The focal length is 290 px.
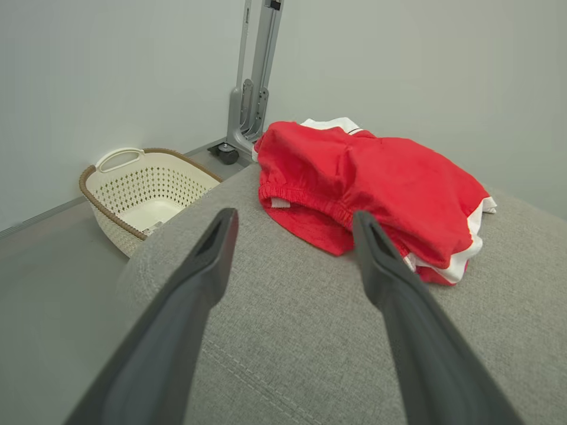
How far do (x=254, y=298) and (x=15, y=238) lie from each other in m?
0.63

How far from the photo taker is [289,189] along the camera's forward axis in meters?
0.29

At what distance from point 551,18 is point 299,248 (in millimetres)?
712

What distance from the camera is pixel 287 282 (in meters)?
0.25

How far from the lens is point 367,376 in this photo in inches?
8.11

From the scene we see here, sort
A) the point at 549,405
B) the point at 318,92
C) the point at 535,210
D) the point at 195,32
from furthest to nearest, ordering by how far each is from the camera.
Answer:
the point at 318,92, the point at 195,32, the point at 535,210, the point at 549,405

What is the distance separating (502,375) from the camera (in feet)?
0.70

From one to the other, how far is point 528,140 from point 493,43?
238mm

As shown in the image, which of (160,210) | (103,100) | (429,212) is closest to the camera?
(429,212)

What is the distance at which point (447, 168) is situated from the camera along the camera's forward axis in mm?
339

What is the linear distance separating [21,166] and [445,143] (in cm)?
92.7

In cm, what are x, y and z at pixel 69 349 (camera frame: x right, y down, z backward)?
(-34.4, 22.2, -45.9)

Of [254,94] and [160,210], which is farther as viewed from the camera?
[254,94]

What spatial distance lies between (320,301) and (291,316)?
0.090 ft

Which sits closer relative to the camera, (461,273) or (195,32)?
(461,273)

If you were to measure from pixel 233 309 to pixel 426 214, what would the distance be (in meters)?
0.20

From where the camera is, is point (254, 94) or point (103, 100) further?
point (254, 94)

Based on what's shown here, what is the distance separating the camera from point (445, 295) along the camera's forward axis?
0.842 feet

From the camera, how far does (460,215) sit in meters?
0.31

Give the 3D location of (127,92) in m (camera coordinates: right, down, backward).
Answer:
(-0.326, -0.251, -0.591)

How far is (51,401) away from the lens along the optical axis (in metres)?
0.41

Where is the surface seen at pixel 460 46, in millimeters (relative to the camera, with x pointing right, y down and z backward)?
(400, -377, -622)

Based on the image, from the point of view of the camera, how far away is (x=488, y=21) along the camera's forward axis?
57.5 centimetres
